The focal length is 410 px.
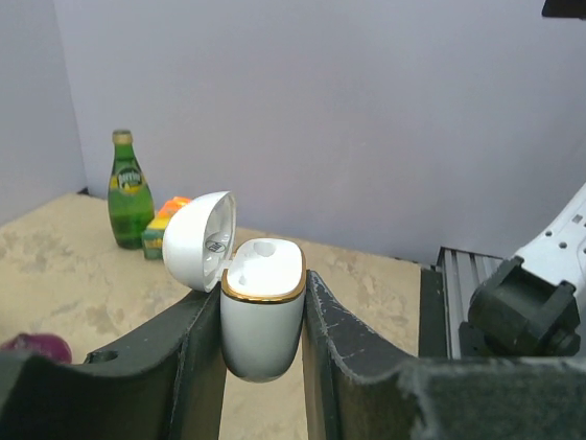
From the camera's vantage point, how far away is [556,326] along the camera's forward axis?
1.130 feet

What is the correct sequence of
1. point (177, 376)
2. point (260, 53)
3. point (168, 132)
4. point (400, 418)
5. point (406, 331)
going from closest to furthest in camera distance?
point (400, 418)
point (177, 376)
point (406, 331)
point (260, 53)
point (168, 132)

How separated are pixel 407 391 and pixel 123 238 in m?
0.67

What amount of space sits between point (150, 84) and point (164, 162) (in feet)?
0.48

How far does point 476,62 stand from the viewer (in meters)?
0.56

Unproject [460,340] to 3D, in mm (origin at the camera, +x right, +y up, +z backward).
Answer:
(206, -148, -502)

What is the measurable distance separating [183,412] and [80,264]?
611 millimetres

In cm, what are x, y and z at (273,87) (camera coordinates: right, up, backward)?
(-3.2, 21.5, -65.7)

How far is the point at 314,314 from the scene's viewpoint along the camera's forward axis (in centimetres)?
10.3

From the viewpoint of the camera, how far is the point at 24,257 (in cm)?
61.1

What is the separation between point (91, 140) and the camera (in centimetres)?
81.5

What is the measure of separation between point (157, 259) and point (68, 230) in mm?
190

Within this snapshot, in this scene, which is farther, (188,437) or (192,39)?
(192,39)

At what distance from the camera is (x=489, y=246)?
669mm

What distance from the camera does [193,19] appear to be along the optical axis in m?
0.65

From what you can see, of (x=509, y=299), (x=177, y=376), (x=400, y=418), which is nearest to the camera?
(x=400, y=418)

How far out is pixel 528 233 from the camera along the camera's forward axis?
64.1 cm

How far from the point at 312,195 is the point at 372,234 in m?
0.12

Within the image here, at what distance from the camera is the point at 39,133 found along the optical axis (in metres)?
0.73

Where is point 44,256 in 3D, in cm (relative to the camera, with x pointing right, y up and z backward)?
(-38.3, -5.6, -61.7)

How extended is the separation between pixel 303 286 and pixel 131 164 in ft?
1.81

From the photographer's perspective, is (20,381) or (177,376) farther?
(177,376)
